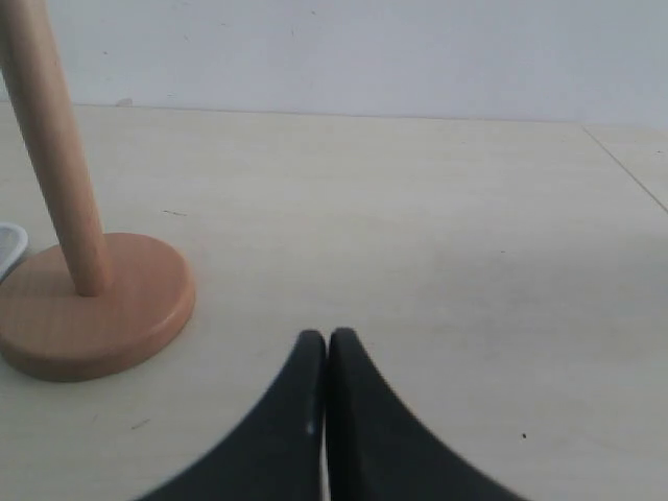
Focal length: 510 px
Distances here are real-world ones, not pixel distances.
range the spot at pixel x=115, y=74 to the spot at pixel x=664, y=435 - 0.644 m
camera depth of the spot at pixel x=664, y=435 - 0.299 m
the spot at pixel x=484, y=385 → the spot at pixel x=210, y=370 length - 0.171 m
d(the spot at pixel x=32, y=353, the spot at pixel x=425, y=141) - 0.458 m
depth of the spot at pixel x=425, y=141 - 0.615 m
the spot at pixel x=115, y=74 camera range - 0.633 m
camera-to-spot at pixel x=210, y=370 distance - 0.323 m
